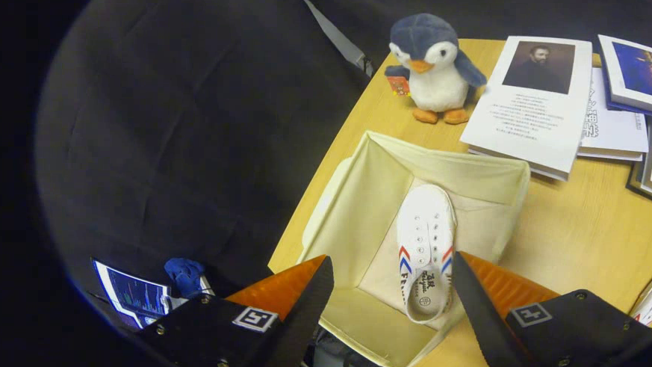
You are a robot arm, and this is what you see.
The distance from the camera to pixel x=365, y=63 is 44.3 in.
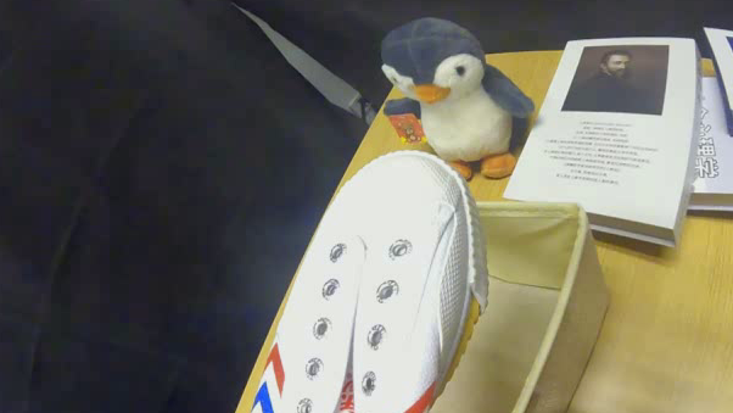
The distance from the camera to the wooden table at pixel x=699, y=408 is 7.9 in.
